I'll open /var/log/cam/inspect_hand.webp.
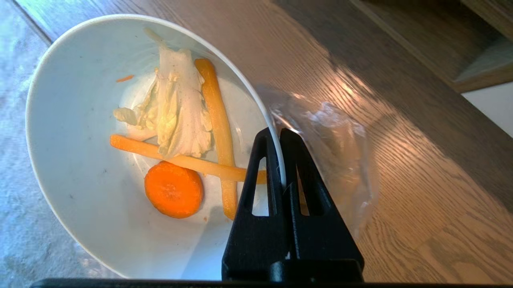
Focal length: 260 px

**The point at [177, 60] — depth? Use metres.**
Approx. 0.116 meters.

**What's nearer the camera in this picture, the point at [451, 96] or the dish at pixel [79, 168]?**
The dish at pixel [79, 168].

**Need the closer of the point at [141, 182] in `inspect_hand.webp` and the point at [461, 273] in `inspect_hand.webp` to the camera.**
The point at [141, 182] in `inspect_hand.webp`.

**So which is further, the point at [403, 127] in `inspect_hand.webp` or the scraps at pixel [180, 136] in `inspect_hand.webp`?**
The point at [403, 127] in `inspect_hand.webp`.

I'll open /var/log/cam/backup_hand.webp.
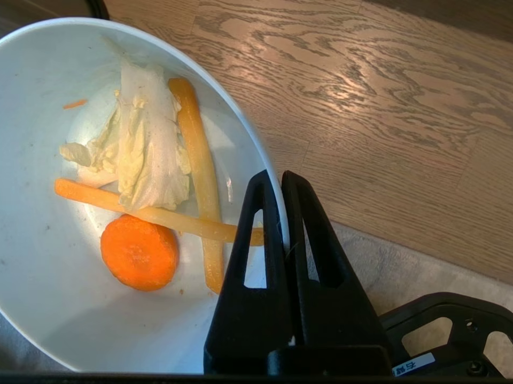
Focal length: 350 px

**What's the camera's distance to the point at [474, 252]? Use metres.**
Approx. 0.730 meters.

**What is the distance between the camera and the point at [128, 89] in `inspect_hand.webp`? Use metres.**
Approx. 0.139 meters.

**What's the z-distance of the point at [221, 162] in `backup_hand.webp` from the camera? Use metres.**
Approx. 0.141 meters.

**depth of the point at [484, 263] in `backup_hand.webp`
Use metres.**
Approx. 0.732 meters.

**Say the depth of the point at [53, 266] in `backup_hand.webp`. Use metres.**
Approx. 0.143 meters.

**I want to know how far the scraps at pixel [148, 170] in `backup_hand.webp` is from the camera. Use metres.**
Approx. 0.132 meters.

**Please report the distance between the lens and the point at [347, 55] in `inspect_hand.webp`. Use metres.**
Approx. 0.490 meters.

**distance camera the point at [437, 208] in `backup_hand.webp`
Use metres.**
Approx. 0.722 meters.

